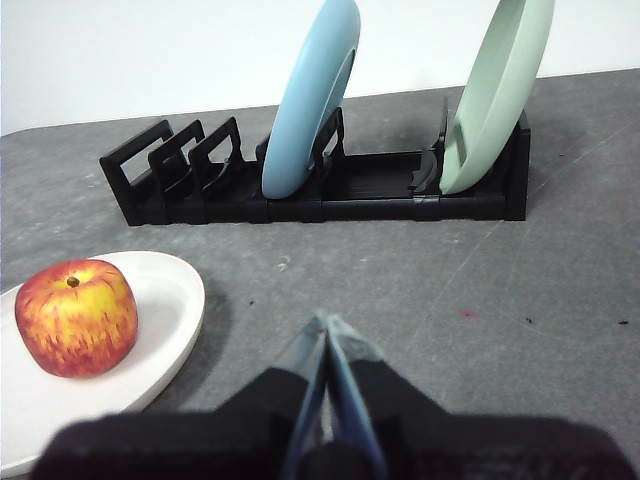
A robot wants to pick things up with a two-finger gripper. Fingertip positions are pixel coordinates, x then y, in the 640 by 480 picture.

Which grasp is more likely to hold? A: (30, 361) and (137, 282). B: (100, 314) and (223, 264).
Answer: A

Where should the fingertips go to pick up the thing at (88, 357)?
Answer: [[9, 355], [144, 283]]

